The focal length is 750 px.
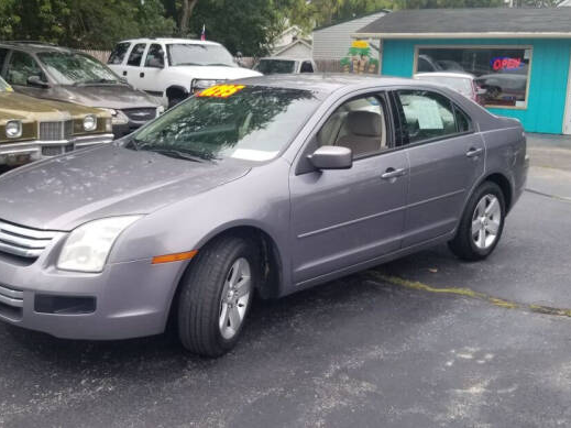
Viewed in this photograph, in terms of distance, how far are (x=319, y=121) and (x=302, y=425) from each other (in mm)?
2056

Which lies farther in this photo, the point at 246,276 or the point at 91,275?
the point at 246,276

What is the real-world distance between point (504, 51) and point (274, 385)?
17.2m

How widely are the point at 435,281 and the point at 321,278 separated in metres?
1.39

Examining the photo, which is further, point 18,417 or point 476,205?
point 476,205

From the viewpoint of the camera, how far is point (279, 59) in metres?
25.2

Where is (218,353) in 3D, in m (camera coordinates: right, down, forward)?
(-0.37, 0.76, 4.11)

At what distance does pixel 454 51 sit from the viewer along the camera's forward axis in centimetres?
1993

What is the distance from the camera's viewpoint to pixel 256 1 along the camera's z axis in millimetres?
32972

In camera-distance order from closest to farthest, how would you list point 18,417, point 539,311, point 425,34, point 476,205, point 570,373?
point 18,417
point 570,373
point 539,311
point 476,205
point 425,34

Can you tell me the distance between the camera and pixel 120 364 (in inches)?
160

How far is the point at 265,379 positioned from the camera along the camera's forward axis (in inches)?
156

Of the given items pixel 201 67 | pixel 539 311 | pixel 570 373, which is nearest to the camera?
pixel 570 373

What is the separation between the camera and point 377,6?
2263 inches

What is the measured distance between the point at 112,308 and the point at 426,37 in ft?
58.0

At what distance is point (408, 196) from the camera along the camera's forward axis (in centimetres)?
529

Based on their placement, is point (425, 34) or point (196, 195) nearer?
point (196, 195)

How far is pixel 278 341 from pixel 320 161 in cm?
110

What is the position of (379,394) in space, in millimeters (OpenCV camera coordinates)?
(473, 913, 3810)

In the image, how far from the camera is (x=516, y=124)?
673 cm

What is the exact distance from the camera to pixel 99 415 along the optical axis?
3.50 metres

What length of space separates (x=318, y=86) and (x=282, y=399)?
2.35 m

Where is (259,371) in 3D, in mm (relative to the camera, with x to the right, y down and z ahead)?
(-142, 845, 4047)
